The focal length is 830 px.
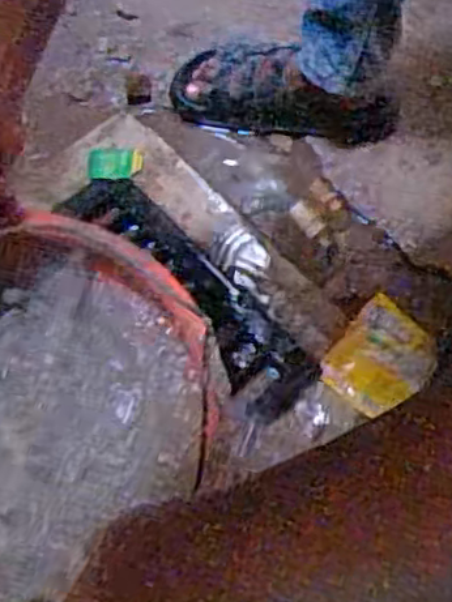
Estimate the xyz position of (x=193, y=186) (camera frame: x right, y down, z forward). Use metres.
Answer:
(-0.038, -0.137, 0.986)

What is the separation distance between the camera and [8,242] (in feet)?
1.800

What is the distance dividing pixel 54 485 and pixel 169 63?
685 mm

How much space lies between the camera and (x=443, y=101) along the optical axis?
102.5 centimetres

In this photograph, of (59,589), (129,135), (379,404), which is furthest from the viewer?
(129,135)

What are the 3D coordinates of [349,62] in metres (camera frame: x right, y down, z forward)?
(0.132, -0.253, 0.853)

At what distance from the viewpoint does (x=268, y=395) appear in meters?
0.897

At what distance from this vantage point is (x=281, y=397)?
2.952 feet

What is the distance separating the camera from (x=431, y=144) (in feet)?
3.331

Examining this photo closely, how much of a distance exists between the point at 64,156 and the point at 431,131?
0.453 m

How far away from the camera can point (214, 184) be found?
990mm

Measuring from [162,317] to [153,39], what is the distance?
0.620 metres

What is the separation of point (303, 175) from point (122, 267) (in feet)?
1.583

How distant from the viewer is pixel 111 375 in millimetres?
539

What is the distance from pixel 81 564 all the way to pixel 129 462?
58 mm

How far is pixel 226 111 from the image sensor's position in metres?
1.015

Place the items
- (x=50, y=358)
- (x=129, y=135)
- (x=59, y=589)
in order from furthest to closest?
(x=129, y=135) → (x=50, y=358) → (x=59, y=589)

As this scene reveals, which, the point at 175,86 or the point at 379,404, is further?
the point at 175,86

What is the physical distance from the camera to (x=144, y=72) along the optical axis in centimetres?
104.3

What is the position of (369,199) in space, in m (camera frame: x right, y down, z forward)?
(0.174, -0.124, 1.001)

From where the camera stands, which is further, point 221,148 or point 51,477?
point 221,148

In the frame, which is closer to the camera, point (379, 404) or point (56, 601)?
point (56, 601)
